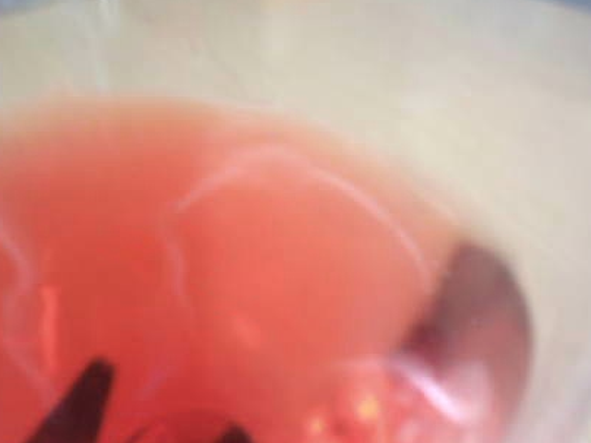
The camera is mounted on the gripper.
Prompt: What distance is point column 525, row 53 from the camera at, in cm? Answer in JSON.
Response: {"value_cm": 59.0}

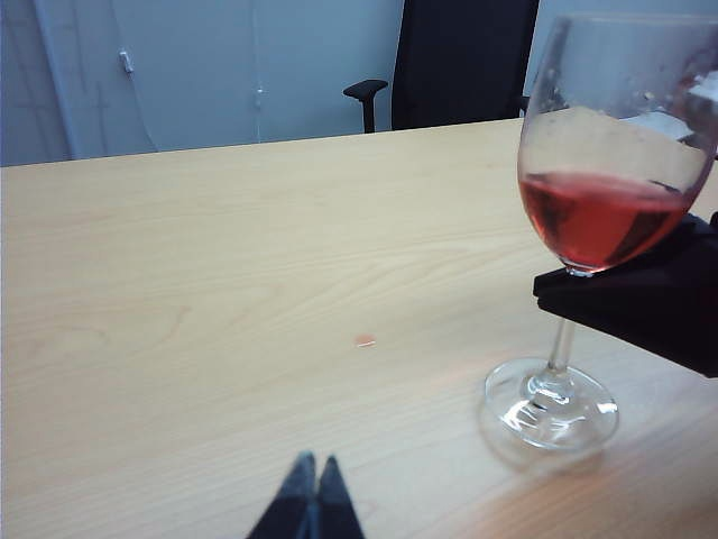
Prompt: What distance is point column 649, row 76 from the camera at, in cm? Answer in JSON.
Response: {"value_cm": 19.0}

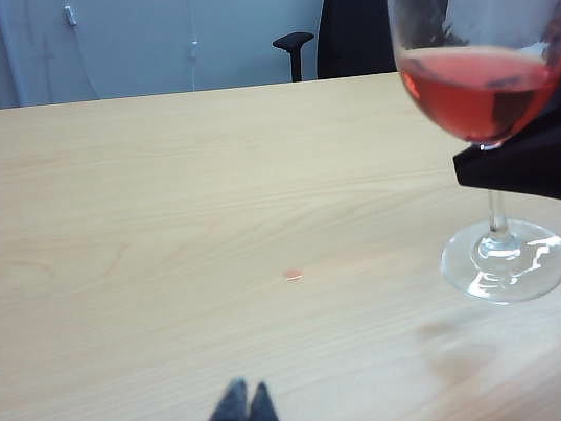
Prompt: What distance is point column 417, row 40 from the camera at, in cm? Answer in JSON.
Response: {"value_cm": 21.4}

